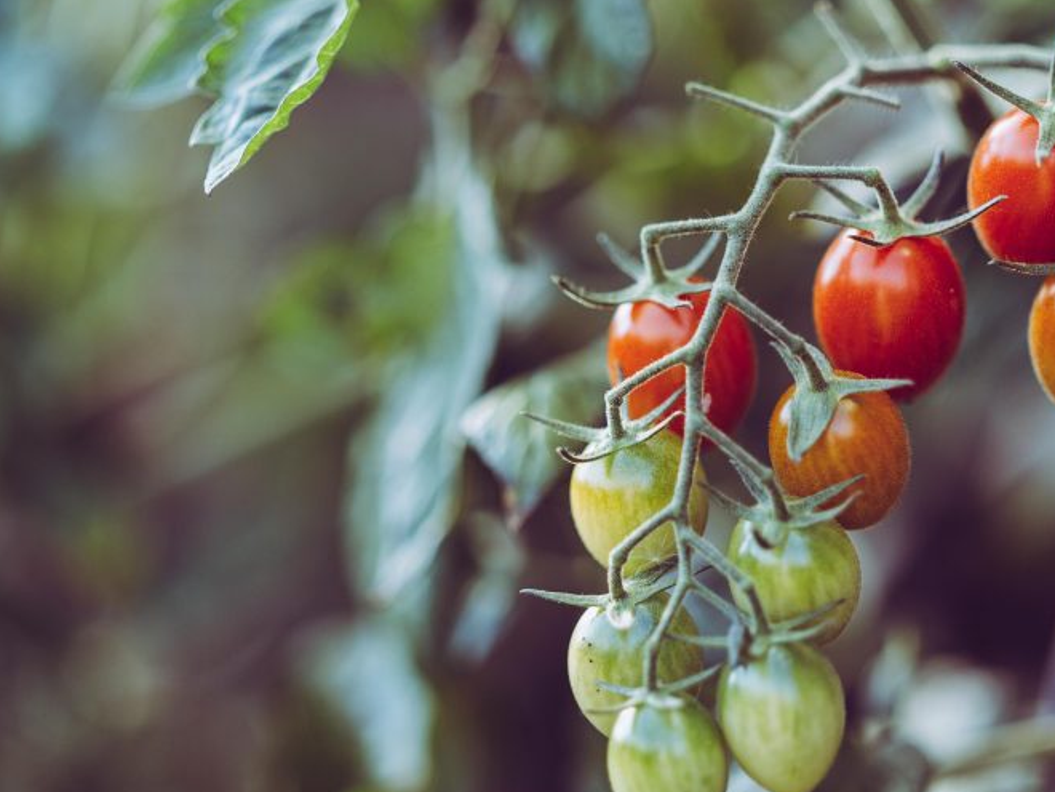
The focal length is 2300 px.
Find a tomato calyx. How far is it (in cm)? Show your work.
Pixel: (892, 212)
Opposite edges: (792, 216), (1004, 197)
Span in pixels = √((1004 - 792)² + (216 - 197)²) = 213 px
Actual span ≈ 3.7 cm
Depth = focal length · actual span / span in pixels = 2300 · 3.7 / 213 = 40.0 cm
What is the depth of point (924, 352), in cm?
40.1
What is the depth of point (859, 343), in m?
0.40
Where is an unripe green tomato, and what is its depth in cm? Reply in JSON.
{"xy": [668, 768], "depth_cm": 37.0}
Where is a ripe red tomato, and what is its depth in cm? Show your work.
Pixel: (889, 309)
Opposite edges: (828, 250), (947, 364)
Span in pixels = √((947 - 828)² + (364 - 250)²) = 165 px
Actual span ≈ 2.8 cm
Depth = focal length · actual span / span in pixels = 2300 · 2.8 / 165 = 39.0 cm
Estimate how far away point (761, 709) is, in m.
0.37
